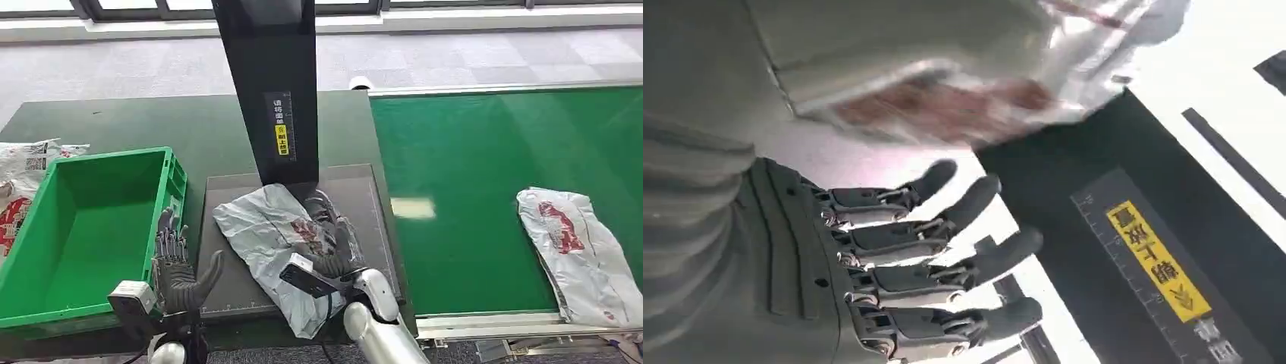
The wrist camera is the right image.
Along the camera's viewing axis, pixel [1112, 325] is 24 centimeters out.
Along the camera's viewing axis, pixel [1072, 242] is 26 centimeters out.
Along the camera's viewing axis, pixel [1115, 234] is 25 centimeters out.
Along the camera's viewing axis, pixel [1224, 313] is 22 centimeters out.
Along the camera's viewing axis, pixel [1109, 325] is 24 centimeters out.
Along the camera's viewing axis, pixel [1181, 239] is 24 centimeters out.
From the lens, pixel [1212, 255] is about 23 centimeters away.
